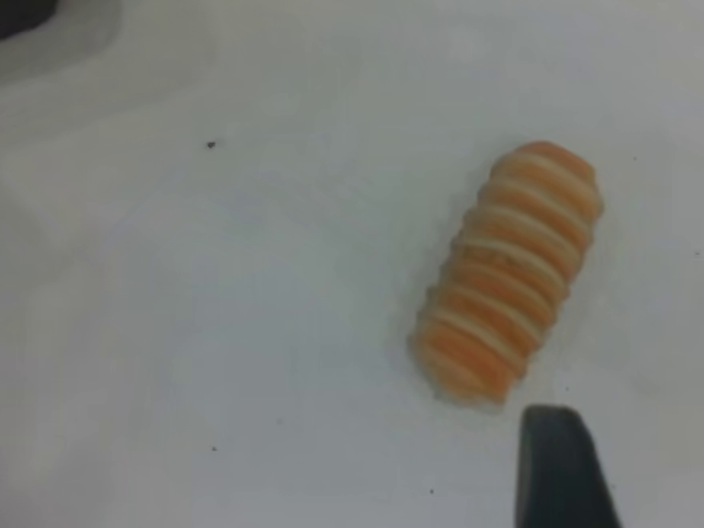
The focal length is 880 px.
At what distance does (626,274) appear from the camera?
0.471 meters

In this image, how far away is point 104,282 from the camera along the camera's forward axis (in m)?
0.462

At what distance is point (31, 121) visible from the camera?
501 millimetres

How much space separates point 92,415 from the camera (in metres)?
0.433

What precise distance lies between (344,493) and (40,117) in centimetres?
27.0

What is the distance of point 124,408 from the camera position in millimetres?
435

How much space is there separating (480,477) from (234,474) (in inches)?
4.60

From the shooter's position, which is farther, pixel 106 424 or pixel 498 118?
pixel 498 118

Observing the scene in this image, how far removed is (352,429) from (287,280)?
86mm

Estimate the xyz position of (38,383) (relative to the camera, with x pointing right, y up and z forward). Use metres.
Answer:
(-0.153, -0.058, 0.440)

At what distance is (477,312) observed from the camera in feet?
1.363

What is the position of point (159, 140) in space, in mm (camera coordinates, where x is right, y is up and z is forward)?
(-108, 69, 498)

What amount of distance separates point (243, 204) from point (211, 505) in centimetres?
15.9

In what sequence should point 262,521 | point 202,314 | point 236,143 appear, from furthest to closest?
point 236,143 → point 202,314 → point 262,521

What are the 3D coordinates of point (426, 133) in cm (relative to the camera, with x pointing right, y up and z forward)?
(4.3, 7.5, 50.5)

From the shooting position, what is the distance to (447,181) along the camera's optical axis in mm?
492

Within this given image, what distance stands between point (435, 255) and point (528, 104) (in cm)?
11.4

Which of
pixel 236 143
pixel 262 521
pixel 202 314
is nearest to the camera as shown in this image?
pixel 262 521

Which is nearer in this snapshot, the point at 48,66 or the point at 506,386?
the point at 506,386

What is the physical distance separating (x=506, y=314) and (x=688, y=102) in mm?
201

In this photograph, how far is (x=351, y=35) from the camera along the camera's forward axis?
532 millimetres

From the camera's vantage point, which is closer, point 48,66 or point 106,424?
point 106,424

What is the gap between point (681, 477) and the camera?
1.398ft
